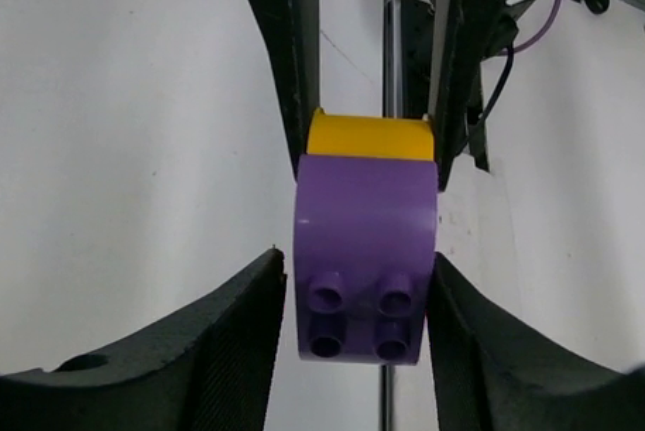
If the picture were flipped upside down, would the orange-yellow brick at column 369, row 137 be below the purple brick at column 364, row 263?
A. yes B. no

A. yes

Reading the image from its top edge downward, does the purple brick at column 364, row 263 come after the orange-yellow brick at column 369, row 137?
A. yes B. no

A. yes

